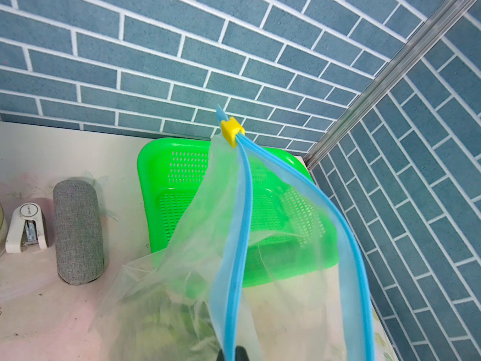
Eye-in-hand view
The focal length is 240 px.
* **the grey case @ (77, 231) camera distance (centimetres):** 35
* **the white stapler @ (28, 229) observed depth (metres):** 0.34
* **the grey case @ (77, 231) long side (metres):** 0.16
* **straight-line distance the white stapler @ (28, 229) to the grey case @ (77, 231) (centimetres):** 6
